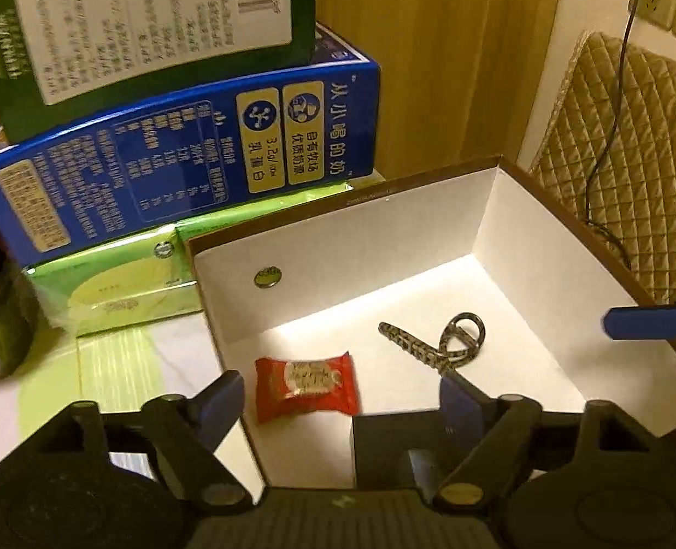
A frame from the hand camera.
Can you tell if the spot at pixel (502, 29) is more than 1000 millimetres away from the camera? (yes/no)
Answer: No.
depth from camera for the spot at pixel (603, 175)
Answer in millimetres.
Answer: 563 millimetres.
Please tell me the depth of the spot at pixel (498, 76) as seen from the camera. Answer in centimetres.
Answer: 60 centimetres.
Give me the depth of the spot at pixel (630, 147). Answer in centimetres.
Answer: 50 centimetres.
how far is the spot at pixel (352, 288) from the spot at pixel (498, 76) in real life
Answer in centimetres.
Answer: 52 centimetres.
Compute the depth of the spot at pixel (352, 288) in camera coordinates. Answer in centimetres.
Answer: 33 centimetres.
